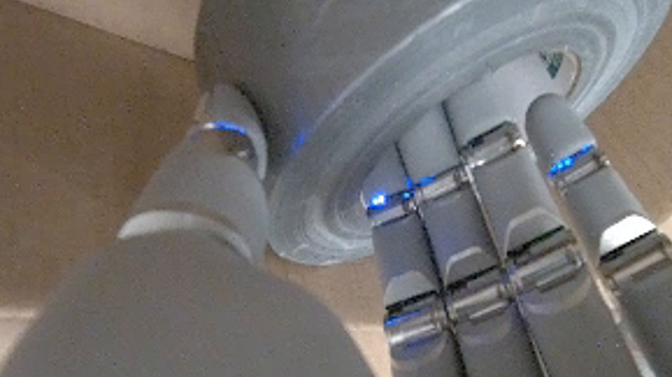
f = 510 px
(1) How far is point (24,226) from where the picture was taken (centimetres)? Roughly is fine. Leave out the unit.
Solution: 16
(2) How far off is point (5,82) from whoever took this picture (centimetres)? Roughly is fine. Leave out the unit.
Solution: 19
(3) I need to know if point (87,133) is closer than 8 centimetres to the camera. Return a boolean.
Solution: false
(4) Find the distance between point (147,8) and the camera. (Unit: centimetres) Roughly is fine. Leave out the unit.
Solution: 23
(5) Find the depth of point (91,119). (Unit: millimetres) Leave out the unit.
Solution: 197
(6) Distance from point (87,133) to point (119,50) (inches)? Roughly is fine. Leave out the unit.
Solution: 2
